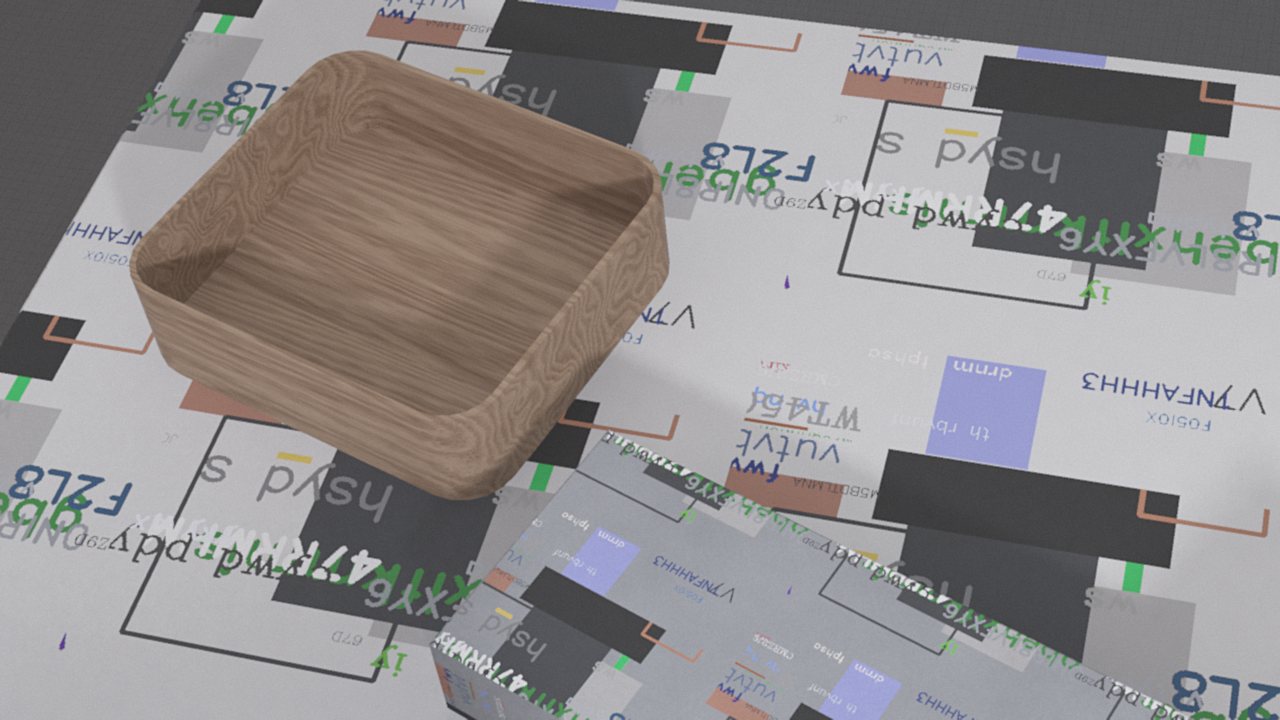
The direct distance between the tray seen at [406, 270] and pixel [1089, 685] works out to 26 centimetres.
In this image, the depth of the tray seen at [406, 270] is roughly 68 centimetres.
Looking at pixel [767, 92] and pixel [1089, 685], the one further back is pixel [767, 92].
The Euclidean distance from pixel [746, 624] to pixel [798, 533] measures 3 centimetres.
The camera sees pixel [839, 633] at a depth of 55 centimetres.
Pixel [329, 382] is at a depth of 61 centimetres.
The distance from pixel [767, 92] to pixel [329, 382] is 20 centimetres.
Relative to the camera, pixel [177, 691] sits at a depth of 59 centimetres.
